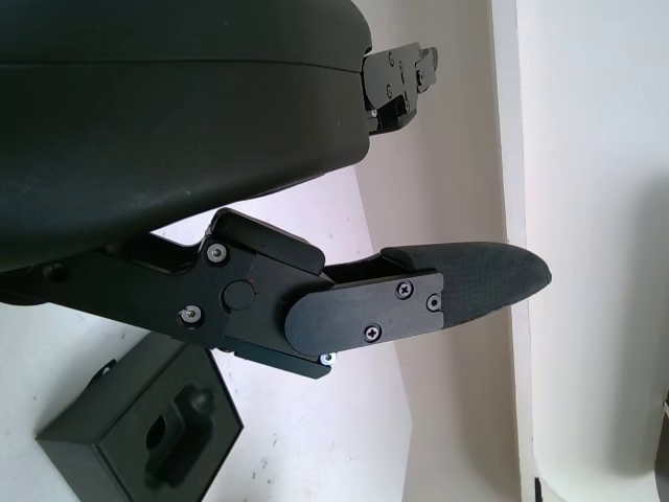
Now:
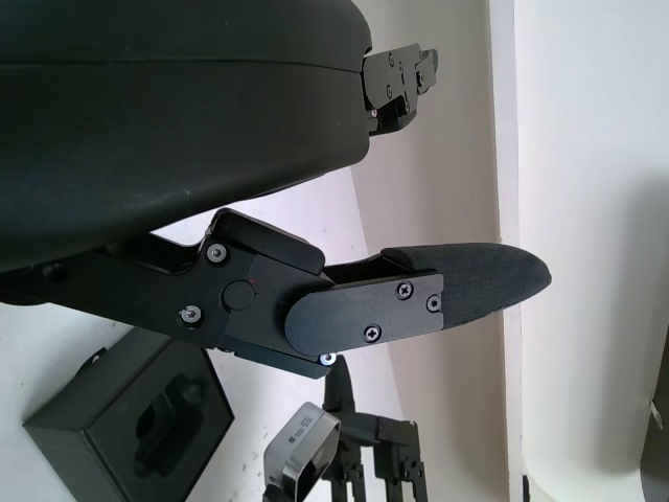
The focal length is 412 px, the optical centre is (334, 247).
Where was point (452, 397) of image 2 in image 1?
[461, 400]
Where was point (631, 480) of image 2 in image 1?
[647, 481]
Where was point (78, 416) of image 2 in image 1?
[90, 429]
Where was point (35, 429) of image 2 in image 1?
[47, 442]
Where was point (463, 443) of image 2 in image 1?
[474, 446]
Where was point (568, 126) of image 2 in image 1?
[573, 125]
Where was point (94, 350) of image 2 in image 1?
[104, 362]
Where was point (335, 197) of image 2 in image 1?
[340, 201]
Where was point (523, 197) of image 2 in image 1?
[529, 197]
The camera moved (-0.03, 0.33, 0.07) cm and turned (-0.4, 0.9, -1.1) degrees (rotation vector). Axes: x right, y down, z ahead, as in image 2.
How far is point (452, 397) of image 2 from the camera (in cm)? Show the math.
Match in image 1: (461, 400)
Lens distortion: small
Without the rotation = (461, 400) rotated by (0.4, -0.9, 1.1) degrees = (451, 398)
Disparity in x = 451 - 452 = -1 px, too small to triangulate
Estimated depth: about 85.5 cm
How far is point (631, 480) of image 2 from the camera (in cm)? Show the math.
Match in image 1: (647, 481)
Lens distortion: small
Without the rotation = (647, 481) rotated by (0.4, -0.9, 1.1) degrees = (631, 480)
Disparity in x = 631 - 631 = 0 px, too small to triangulate
Estimated depth: about 82.6 cm
